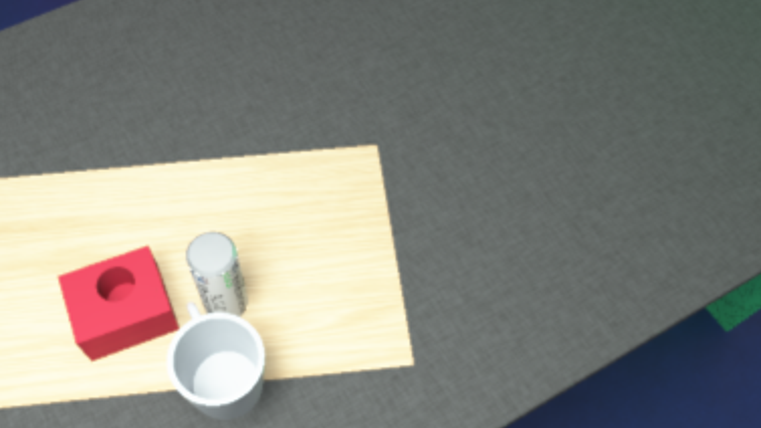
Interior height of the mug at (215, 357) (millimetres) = 86
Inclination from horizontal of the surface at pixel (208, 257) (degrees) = 0
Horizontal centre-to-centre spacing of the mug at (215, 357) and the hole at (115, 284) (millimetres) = 156
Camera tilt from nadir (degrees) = 30
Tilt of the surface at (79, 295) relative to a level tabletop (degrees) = 0
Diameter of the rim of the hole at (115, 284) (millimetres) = 43
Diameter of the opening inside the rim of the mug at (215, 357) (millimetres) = 88
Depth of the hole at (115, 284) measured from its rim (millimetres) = 46
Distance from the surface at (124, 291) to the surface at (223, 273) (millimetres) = 179
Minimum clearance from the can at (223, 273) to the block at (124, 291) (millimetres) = 34
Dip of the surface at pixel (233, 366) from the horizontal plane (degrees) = 1
